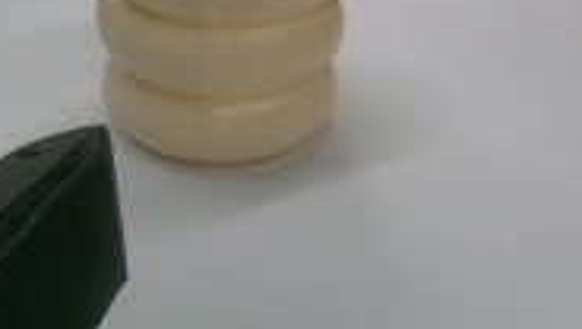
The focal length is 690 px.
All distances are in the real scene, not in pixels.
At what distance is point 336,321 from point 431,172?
94 mm

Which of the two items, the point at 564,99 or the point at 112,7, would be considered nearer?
the point at 112,7

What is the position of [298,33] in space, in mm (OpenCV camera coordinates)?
(4, -51, 266)

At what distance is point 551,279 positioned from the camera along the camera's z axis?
24.9 cm

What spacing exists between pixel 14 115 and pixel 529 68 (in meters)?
0.269

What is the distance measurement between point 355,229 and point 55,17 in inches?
9.02

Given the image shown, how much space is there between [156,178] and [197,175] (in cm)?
1.6

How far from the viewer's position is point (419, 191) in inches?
11.34

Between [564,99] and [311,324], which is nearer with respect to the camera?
[311,324]

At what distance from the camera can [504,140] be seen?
0.322 m

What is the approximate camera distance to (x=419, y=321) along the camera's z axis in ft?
0.764

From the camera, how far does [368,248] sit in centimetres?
25.9

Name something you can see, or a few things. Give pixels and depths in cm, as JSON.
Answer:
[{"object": "cup", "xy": [222, 17], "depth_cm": 24.8}]

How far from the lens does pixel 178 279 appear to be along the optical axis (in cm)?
24.5

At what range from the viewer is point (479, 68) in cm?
37.9

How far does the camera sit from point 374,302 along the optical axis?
0.784 ft

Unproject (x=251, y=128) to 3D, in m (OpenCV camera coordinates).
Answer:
(-0.015, -0.015, 0.279)

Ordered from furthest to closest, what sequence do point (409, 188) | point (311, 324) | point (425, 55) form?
1. point (425, 55)
2. point (409, 188)
3. point (311, 324)
